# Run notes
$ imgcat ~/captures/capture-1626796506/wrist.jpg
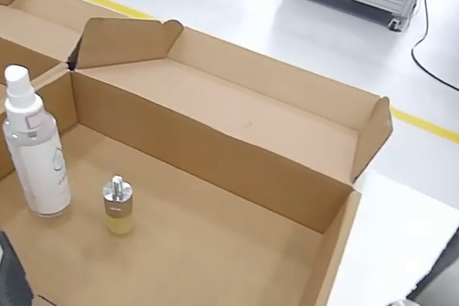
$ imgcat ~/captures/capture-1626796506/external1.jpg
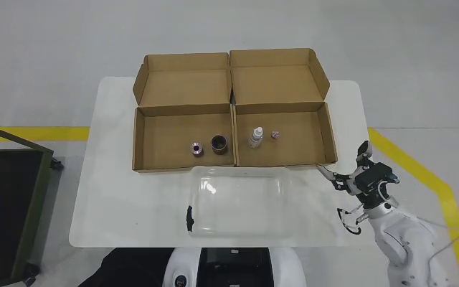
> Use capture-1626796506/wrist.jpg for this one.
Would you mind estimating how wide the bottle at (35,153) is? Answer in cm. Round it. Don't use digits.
Four centimetres
